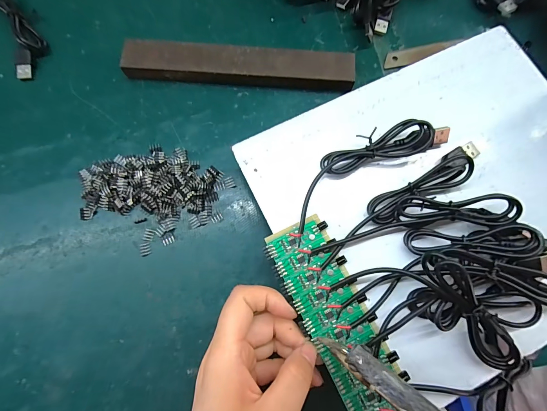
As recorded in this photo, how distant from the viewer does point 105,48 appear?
281 mm

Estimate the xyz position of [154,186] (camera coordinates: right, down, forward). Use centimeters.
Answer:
(-9.8, -1.5, 23.8)

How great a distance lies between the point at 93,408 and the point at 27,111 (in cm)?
25.5

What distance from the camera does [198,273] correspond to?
23.3 cm

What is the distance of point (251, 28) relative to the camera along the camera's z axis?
0.286 metres

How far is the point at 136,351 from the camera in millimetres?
218

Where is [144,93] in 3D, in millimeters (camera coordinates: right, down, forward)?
(-121, -104, 270)

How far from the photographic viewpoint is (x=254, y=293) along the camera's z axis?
0.179 metres

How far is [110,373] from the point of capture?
21.4 centimetres

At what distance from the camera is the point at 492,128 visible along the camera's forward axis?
226 mm

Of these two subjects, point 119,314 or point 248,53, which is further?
point 248,53

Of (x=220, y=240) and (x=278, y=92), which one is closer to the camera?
(x=220, y=240)

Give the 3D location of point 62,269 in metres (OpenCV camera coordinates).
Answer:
(-0.169, 0.051, 0.232)

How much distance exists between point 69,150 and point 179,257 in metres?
0.138

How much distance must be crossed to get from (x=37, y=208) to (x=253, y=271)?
7.40 inches

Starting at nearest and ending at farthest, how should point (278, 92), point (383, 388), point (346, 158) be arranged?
point (383, 388) → point (346, 158) → point (278, 92)

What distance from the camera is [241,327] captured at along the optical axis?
6.61 inches

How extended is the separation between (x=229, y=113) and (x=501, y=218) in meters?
0.226

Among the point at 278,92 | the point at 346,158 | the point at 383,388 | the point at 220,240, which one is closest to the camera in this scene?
the point at 383,388

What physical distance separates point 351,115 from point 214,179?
0.124 metres

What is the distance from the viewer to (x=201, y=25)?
28.7cm

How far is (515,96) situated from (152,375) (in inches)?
14.03

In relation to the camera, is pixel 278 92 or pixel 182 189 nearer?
pixel 182 189
